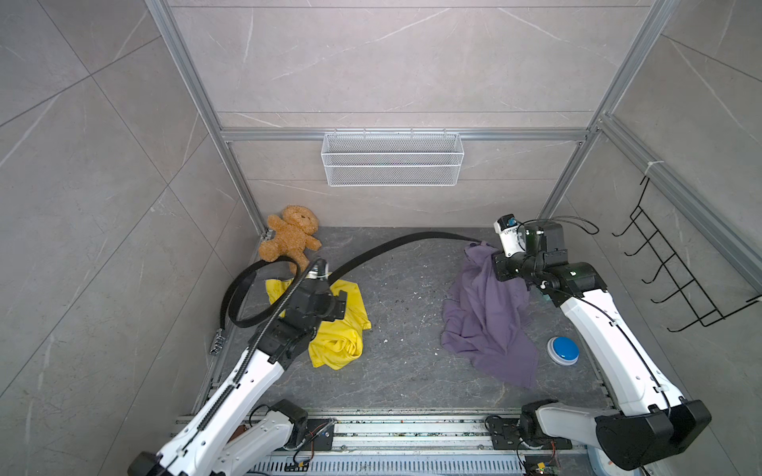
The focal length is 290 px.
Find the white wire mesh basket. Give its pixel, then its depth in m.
(341, 159), 0.910 m
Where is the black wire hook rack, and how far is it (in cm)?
(707, 313), 58.9 cm
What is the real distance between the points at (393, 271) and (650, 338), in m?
0.758
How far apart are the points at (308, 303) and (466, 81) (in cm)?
74.6
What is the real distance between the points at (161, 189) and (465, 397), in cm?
97.2
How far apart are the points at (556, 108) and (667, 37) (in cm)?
25.9
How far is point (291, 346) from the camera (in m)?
0.501
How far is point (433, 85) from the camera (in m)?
0.829
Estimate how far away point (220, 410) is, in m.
0.424
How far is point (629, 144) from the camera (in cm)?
77.1
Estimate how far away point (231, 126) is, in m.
0.924
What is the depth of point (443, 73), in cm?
80.8
